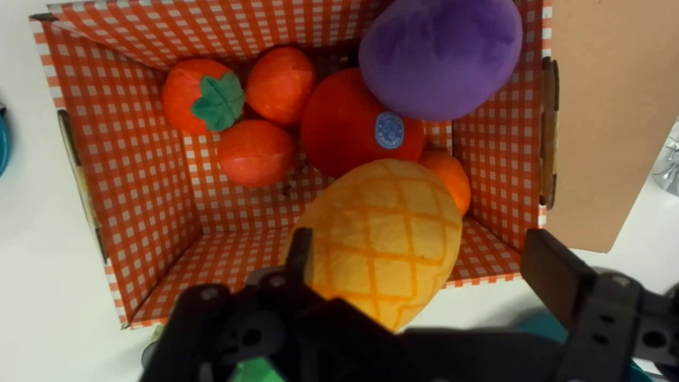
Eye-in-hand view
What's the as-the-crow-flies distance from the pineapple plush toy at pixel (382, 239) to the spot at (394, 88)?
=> 8.0cm
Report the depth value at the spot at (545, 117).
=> 21.5cm
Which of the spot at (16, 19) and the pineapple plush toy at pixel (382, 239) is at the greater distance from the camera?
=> the spot at (16, 19)
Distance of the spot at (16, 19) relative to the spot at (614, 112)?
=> 45.5cm
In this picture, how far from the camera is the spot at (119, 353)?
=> 37.9cm
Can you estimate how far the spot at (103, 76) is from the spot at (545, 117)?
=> 25.4cm
